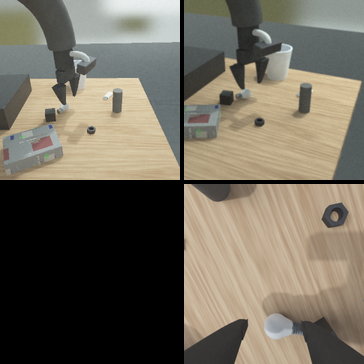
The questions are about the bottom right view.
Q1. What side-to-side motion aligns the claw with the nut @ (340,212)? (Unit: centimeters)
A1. 6.3 centimeters right

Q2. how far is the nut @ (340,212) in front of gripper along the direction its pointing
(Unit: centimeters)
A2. ~3.9 centimeters

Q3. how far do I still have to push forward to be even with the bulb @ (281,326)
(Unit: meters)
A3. ~0.017 meters

